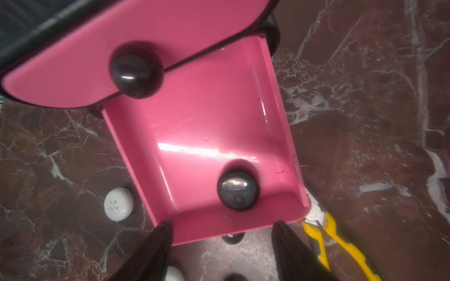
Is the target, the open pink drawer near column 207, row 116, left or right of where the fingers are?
left
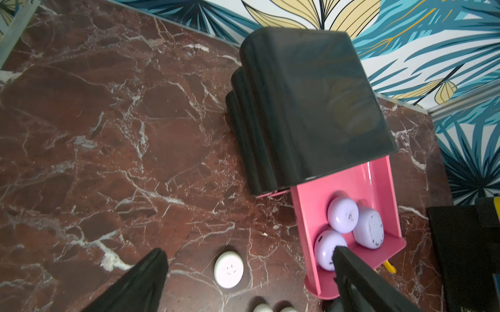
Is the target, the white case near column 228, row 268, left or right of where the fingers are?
left
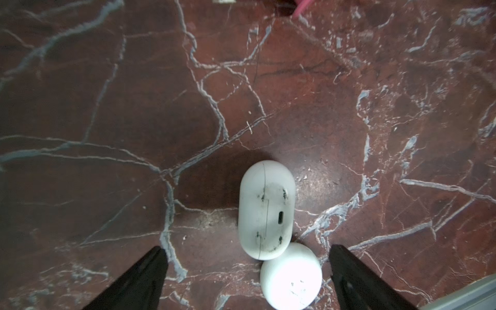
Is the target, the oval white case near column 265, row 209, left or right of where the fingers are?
right
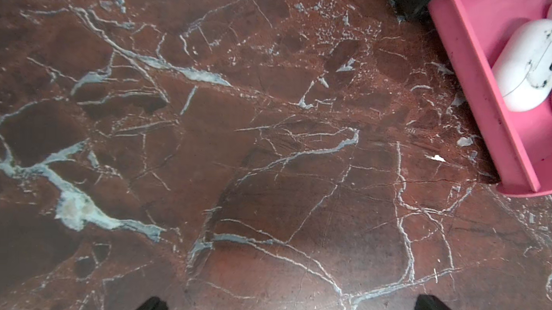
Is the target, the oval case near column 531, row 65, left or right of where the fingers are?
right
